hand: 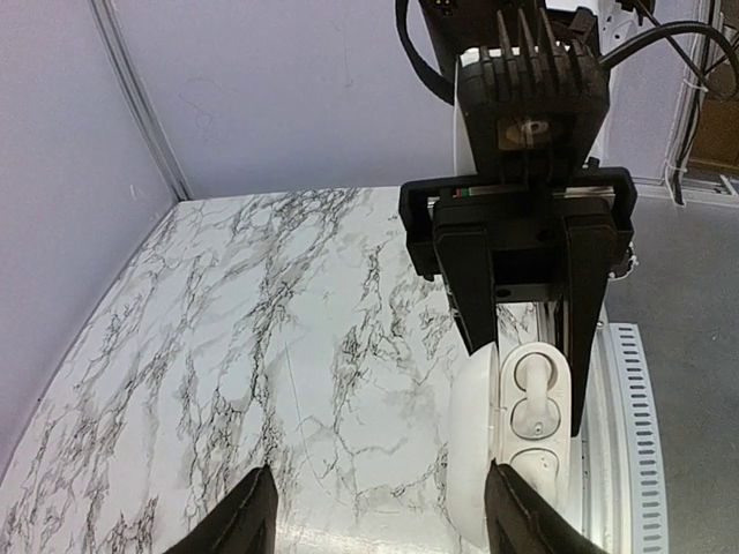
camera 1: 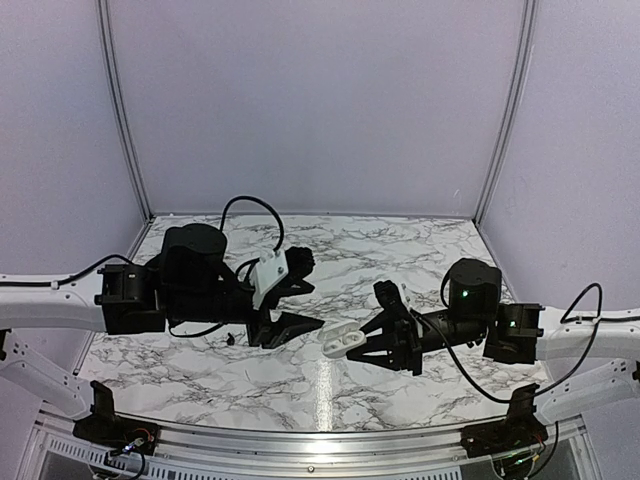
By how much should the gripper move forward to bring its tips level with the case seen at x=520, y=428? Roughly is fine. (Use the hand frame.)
21 mm

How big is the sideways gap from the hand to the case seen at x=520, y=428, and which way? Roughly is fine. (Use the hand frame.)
44 mm right

